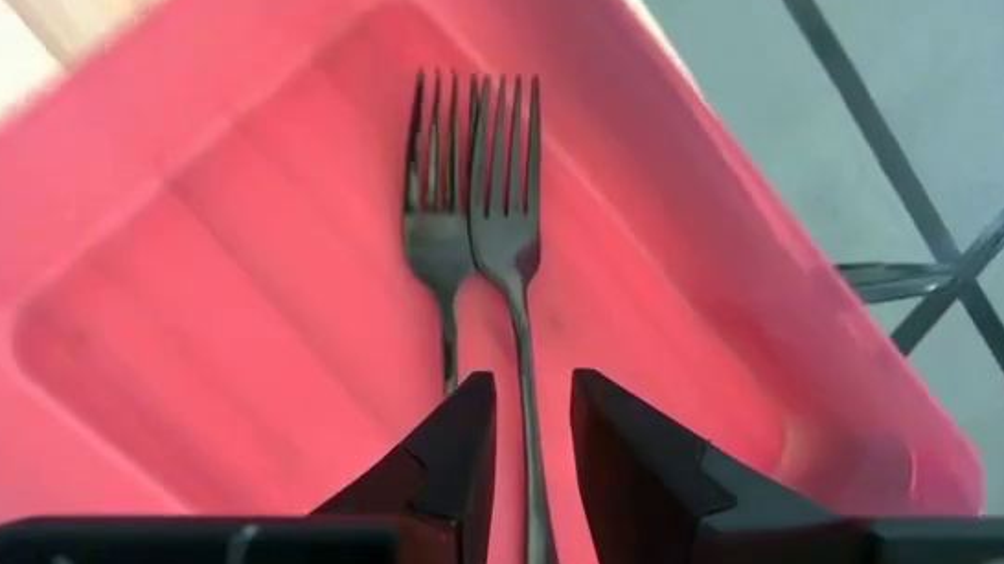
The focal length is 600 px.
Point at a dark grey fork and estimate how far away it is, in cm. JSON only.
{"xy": [436, 219], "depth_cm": 19.4}
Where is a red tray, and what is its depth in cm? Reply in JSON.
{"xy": [170, 320], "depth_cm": 17.7}
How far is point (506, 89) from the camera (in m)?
0.20
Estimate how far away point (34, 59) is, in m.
0.17
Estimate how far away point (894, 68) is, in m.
1.31
